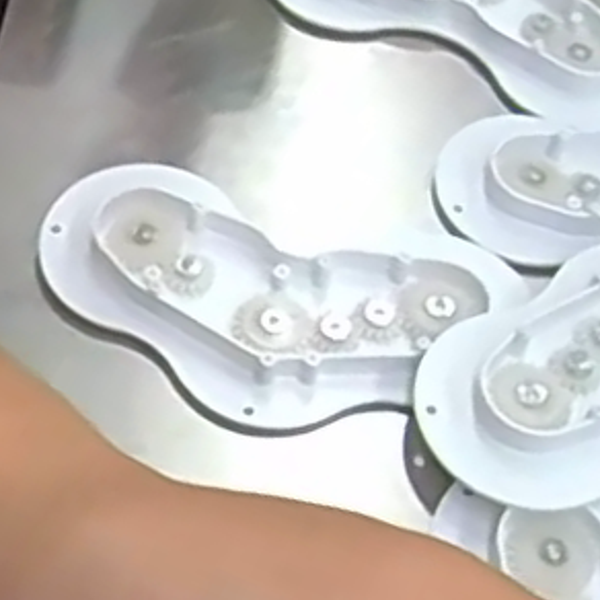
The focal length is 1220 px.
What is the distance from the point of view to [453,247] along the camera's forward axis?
1.276 ft

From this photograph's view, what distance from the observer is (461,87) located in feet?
1.404

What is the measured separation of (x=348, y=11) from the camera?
0.442 meters

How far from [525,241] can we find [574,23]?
98 mm

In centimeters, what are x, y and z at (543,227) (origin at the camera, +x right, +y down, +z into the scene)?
(7.8, -2.3, 39.2)

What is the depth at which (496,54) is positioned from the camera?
43.3cm

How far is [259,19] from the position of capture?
44.6cm

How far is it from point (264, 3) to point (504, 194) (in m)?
0.121

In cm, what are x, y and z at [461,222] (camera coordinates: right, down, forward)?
(5.2, -2.5, 39.3)

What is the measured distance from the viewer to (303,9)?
1.450ft

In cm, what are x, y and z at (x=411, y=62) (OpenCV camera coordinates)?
(4.0, -8.5, 43.5)

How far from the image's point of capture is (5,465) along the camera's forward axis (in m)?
0.158

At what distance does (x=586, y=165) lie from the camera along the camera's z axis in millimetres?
410

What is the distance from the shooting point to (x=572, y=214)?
0.391 metres
